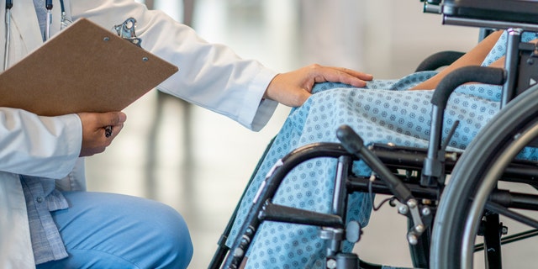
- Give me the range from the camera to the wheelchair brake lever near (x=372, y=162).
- 6.9 ft
